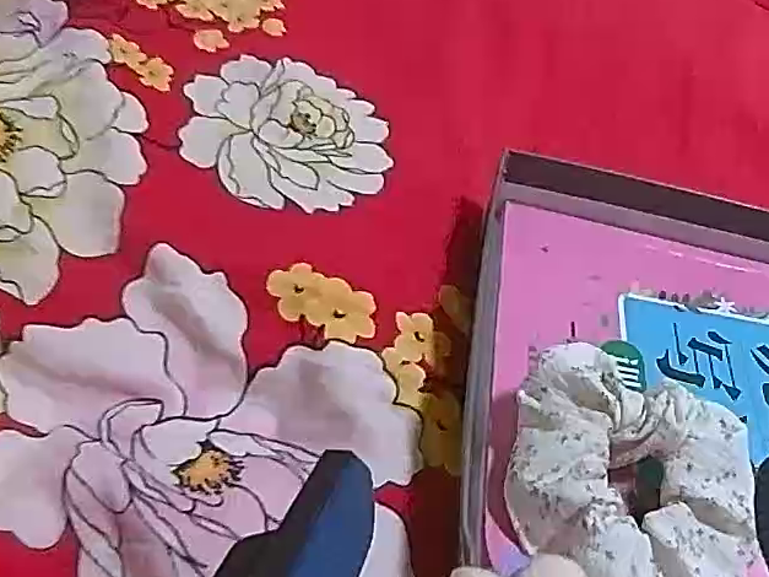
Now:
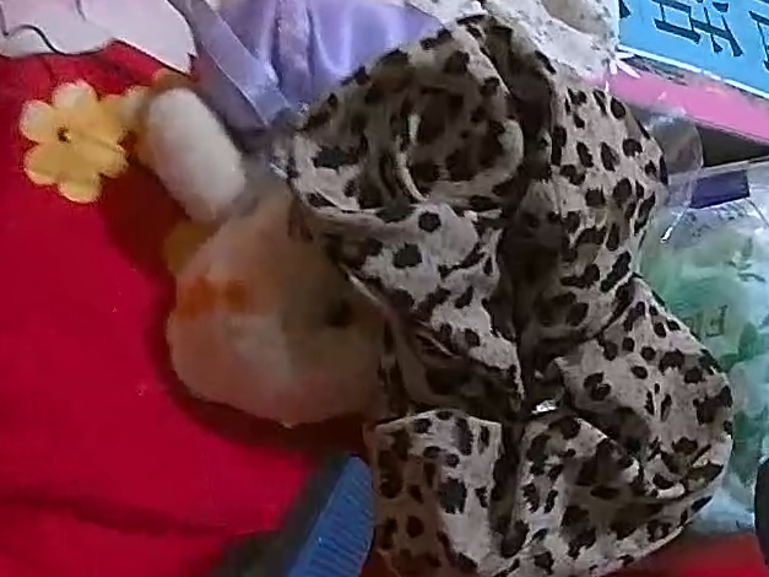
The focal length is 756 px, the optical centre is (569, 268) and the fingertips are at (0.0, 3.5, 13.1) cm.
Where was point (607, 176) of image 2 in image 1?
out of view
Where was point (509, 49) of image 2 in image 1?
out of view
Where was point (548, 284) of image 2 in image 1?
out of view
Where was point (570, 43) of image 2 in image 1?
[720, 553]
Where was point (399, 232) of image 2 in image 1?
out of view
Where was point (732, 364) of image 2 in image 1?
out of view
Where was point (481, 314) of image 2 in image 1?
out of view
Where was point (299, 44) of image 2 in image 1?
out of view
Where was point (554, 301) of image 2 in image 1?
out of view
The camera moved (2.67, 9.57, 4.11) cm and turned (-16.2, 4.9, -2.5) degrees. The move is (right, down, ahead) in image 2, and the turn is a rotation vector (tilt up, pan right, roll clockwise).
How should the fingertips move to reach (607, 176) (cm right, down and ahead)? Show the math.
In image 1: out of view, so can't triangulate
Estimated depth ≈ 13.9 cm
Right of the camera = (x - centre x) · depth / focal length = (607 - 569) · 13.9 / 756 = 0.7 cm
Down from the camera = (y - centre y) · depth / focal length = (176 - 268) · 13.9 / 756 = -1.7 cm
Offset = (right, down, depth) - fingertips = (0.7, -1.7, 13.9) - (0.0, 3.5, 13.1) = (0.7, -5.2, 0.8) cm
Between the fingers? no
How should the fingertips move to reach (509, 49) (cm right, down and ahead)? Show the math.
In image 1: out of view, so can't triangulate
Estimated depth ≈ 14.0 cm
Right of the camera = (x - centre x) · depth / focal length = (509 - 569) · 14.0 / 756 = -1.1 cm
Down from the camera = (y - centre y) · depth / focal length = (49 - 268) · 14.0 / 756 = -4.1 cm
Offset = (right, down, depth) - fingertips = (-1.1, -4.1, 14.0) - (0.0, 3.5, 13.1) = (-1.1, -7.6, 0.9) cm
Between the fingers? no
